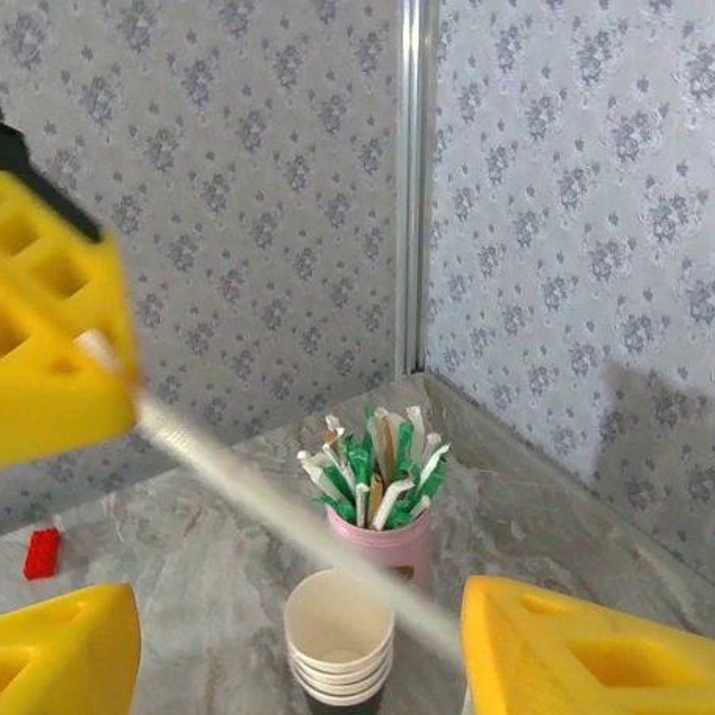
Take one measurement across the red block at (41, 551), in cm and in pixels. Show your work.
Actual size ≈ 6.0 cm
Endpoints: (38, 577), (45, 529)
Size in pixels = √((45 − 38)² + (577 − 529)²) = 49 px
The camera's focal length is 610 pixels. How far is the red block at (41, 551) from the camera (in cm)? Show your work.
Distance from the camera = focal length × actual size ÷ size in pixels = 610 × 6.0 ÷ 49 = 74.7 cm
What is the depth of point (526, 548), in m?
0.718
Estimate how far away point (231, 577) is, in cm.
72.1
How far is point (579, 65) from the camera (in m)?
0.615
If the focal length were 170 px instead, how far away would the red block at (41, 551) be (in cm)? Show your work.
Distance from the camera = focal length × actual size ÷ size in pixels = 170 × 6.0 ÷ 49 = 20.8 cm
